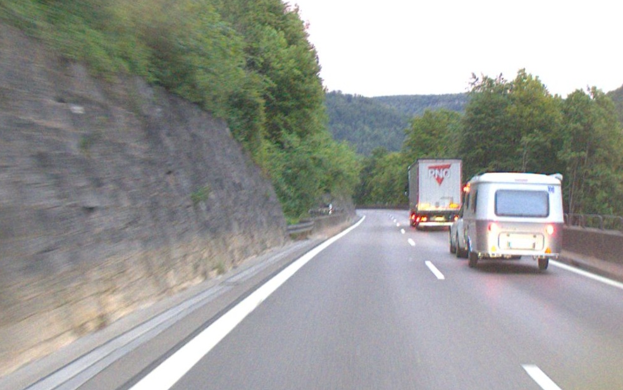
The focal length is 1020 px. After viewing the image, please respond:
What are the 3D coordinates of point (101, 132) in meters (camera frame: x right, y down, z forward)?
(-3.11, -0.88, 15.31)

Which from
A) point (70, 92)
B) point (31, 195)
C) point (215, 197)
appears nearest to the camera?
point (31, 195)

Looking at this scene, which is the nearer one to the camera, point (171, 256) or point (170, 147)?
point (171, 256)

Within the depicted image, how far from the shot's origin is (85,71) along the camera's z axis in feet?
52.1

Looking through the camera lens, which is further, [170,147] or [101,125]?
[170,147]

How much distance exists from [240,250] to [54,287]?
572 inches

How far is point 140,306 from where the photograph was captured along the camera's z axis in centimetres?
1402

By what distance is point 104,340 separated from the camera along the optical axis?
11.2 metres

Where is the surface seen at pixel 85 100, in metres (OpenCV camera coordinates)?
(-3.33, -1.32, 15.25)

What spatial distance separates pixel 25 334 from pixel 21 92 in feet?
11.9

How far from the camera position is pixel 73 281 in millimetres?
11654

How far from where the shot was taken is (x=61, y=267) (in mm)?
11326

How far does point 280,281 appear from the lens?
19461 millimetres

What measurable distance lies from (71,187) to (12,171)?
1807mm

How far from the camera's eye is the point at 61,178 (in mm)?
12586

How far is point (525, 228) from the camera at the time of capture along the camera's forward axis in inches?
887

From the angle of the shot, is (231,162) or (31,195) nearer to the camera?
(31,195)

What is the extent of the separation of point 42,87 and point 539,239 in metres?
12.8

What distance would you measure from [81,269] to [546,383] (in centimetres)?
586

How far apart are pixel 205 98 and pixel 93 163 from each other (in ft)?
44.0

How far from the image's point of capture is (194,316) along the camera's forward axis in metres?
13.4

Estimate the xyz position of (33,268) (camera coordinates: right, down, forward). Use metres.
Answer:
(-2.83, 0.71, 10.52)

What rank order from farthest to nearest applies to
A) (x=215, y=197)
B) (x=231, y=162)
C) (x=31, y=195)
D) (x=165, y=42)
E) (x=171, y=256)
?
(x=231, y=162) > (x=215, y=197) > (x=165, y=42) > (x=171, y=256) > (x=31, y=195)
